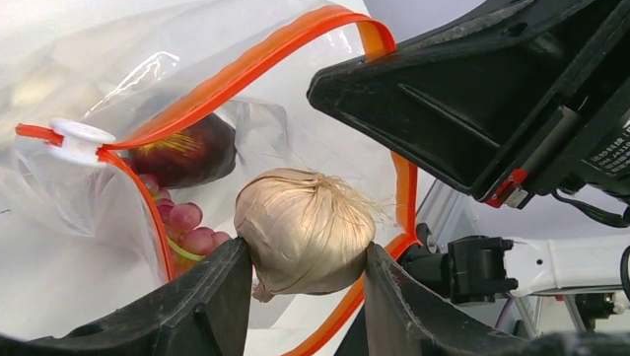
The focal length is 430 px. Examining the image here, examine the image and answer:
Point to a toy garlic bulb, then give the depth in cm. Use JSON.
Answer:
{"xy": [306, 226], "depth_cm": 13.1}

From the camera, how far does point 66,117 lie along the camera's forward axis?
31.5cm

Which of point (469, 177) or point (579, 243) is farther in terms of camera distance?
point (579, 243)

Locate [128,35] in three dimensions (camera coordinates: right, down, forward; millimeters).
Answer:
(-159, -122, 373)

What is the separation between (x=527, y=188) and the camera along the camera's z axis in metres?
0.18

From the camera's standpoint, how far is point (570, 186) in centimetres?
19.9

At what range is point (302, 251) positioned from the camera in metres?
0.13

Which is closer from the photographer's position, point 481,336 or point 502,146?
point 481,336

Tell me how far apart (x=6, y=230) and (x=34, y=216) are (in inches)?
0.71

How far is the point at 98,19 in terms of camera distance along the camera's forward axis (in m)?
0.36

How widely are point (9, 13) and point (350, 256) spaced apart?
32.1cm

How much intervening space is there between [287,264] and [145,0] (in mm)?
357

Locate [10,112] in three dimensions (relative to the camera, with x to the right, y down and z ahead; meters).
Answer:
(-0.207, -0.044, 0.294)

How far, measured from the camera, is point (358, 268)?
5.45 inches

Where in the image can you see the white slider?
[80,140]

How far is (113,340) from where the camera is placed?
6.3cm

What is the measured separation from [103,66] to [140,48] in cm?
3.7

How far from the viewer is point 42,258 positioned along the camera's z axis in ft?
0.94

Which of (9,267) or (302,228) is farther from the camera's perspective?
(9,267)

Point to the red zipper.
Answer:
(263, 48)
